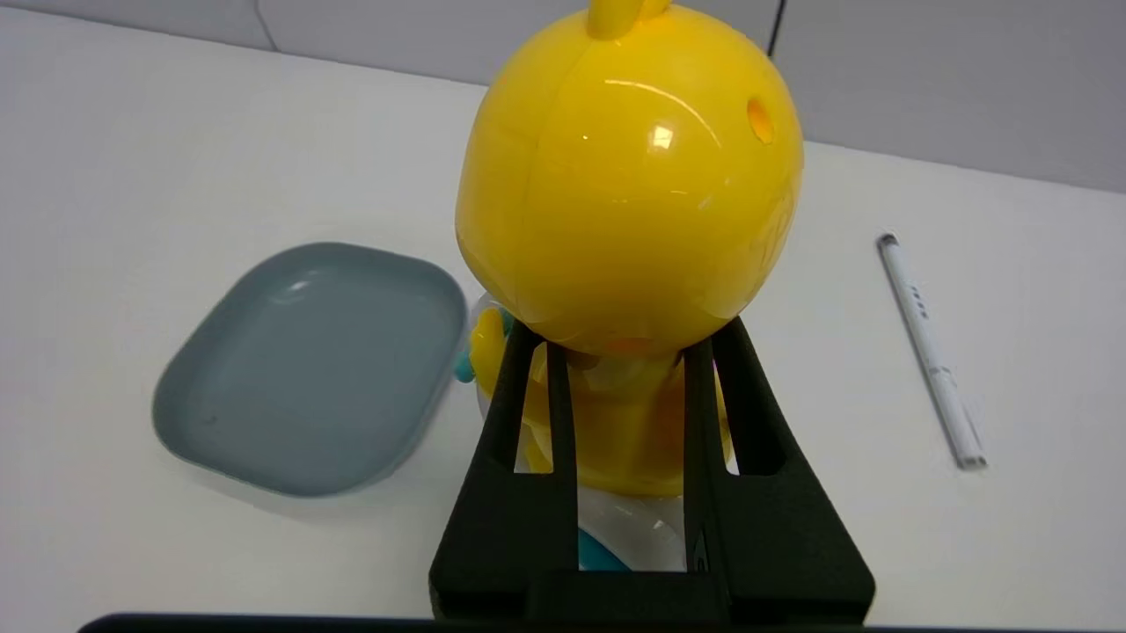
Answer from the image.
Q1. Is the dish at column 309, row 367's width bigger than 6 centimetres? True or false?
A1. True

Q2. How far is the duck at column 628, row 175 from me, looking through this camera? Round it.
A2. Looks like 8 centimetres.

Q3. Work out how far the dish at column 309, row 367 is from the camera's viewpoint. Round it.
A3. About 30 centimetres.

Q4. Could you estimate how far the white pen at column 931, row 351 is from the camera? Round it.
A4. Roughly 29 centimetres from the viewpoint.

